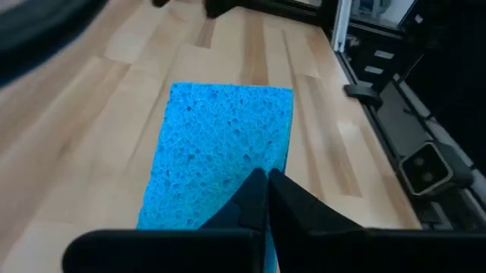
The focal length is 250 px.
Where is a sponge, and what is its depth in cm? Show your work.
Location: (225, 136)
Edges: (155, 153), (284, 165)
Size in pixels = √((284 - 155)² + (165 - 153)²) = 130 px
True size ≈ 5.7 cm
Depth = focal length · true size / size in pixels = 250 · 5.7 / 130 = 11.0 cm
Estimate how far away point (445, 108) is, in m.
2.064
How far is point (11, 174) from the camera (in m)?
0.181
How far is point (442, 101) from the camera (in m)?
2.097
